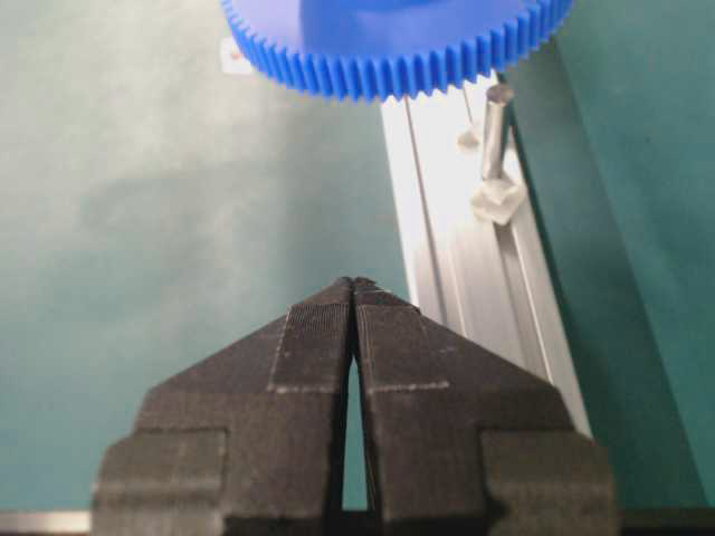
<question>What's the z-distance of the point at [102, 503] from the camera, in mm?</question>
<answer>78 millimetres</answer>
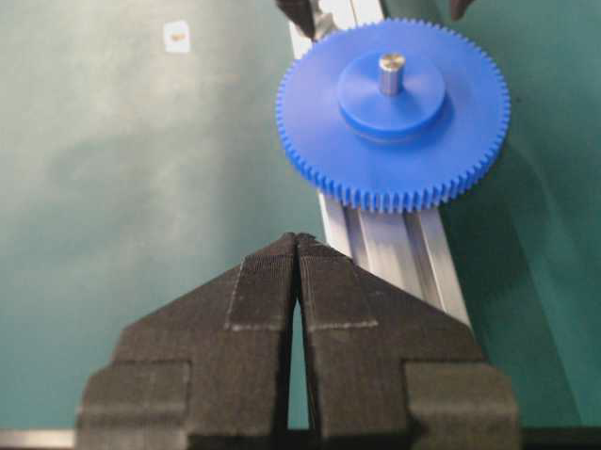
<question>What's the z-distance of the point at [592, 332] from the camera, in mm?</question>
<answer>300 millimetres</answer>
